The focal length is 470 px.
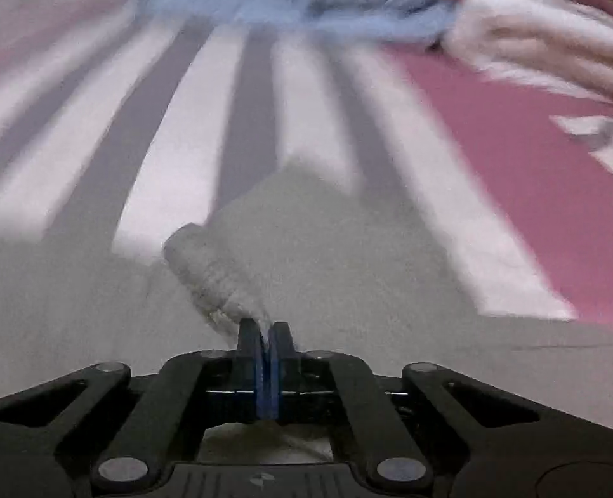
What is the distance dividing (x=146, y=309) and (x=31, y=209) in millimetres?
116

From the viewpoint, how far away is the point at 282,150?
333 mm

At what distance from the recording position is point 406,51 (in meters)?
0.70

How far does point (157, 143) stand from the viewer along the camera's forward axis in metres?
0.32

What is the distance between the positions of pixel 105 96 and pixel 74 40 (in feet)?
0.83

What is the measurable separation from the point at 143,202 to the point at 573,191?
355 millimetres

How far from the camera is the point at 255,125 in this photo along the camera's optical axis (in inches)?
14.28

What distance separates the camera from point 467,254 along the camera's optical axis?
10.36 inches

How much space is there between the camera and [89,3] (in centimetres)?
80.0

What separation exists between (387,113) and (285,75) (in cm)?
12.2

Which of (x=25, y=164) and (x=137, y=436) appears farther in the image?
(x=25, y=164)

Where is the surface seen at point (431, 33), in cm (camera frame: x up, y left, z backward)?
(36.4, -22.1, -73.6)

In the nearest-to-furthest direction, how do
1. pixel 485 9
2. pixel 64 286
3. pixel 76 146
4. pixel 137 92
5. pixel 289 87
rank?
1. pixel 64 286
2. pixel 76 146
3. pixel 137 92
4. pixel 289 87
5. pixel 485 9

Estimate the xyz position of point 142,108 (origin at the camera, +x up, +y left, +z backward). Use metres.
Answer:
(0.116, 0.136, -0.366)

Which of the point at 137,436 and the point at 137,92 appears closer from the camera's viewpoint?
the point at 137,436

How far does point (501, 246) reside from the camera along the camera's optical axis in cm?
27.8

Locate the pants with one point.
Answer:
(219,276)

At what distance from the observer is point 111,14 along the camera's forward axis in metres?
0.69
